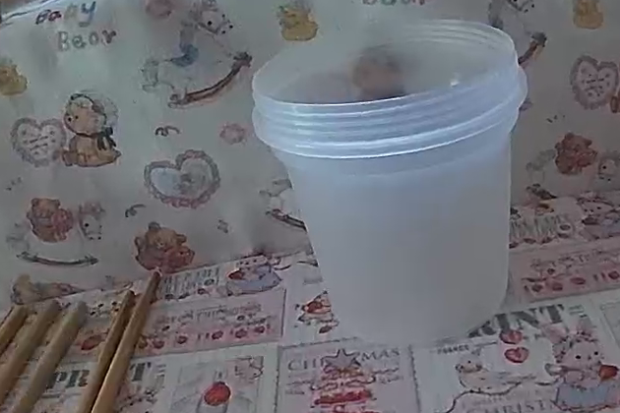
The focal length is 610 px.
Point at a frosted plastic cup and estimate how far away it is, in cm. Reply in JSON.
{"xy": [396, 190], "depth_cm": 17.5}
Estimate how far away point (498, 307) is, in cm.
22.7
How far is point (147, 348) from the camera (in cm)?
26.9
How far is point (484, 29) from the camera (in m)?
0.211
